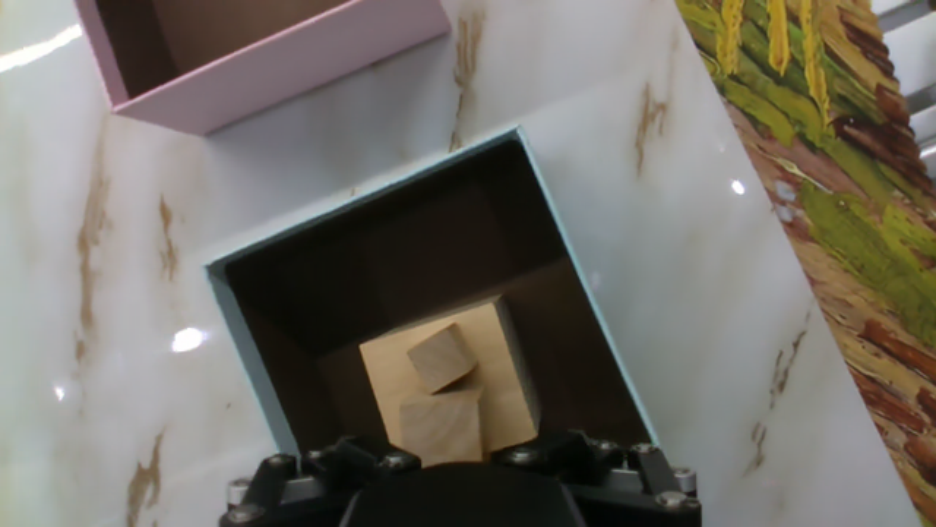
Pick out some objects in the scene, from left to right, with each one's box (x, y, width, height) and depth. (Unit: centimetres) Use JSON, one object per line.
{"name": "pink box", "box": [76, 0, 374, 135], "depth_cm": 34.5}
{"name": "light blue box", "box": [209, 129, 440, 323], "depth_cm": 33.9}
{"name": "square wooden block", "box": [361, 299, 179, 153], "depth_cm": 27.0}
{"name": "small wooden cube", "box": [399, 389, 85, 78], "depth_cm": 24.6}
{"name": "small wooden cube", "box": [408, 324, 69, 70], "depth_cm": 25.8}
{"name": "colorful painting", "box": [677, 0, 259, 526], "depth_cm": 31.2}

